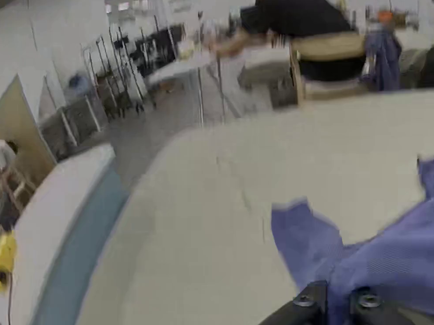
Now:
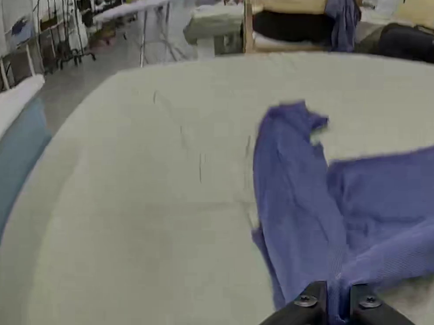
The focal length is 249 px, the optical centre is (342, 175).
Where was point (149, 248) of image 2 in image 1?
[224, 297]
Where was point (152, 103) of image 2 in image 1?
[216, 165]
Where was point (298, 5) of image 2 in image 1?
[338, 50]
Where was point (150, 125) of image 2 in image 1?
[217, 187]
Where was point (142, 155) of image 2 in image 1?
[213, 216]
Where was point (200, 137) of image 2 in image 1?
[262, 199]
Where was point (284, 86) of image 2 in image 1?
[334, 139]
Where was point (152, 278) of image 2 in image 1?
[228, 321]
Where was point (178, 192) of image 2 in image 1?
[247, 251]
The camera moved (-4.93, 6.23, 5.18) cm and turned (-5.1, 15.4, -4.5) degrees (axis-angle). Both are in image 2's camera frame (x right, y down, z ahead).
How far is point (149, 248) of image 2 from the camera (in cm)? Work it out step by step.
Match in image 1: (224, 297)
Lens distortion: too large to triangulate
Depth ≈ 26.2 cm
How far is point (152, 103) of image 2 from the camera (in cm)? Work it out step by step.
Match in image 1: (216, 165)
Lens distortion: too large to triangulate
Depth ≈ 49.8 cm
